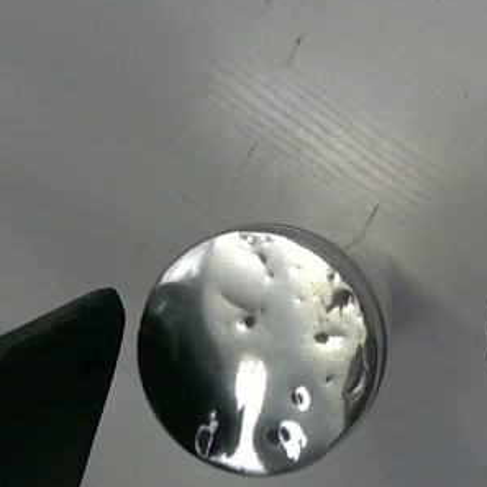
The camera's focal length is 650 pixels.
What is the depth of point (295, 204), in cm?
28.7
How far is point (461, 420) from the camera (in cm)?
27.5
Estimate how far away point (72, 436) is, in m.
0.123
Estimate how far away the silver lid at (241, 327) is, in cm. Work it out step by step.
Physical size ≈ 5.3 cm
Edge pixels: (175, 262), (347, 433)
Size in pixels = √((347 − 175)² + (433 − 262)²) = 243 px
Depth = focal length × physical size / size in pixels = 650 × 5.3 / 243 = 14.2 cm
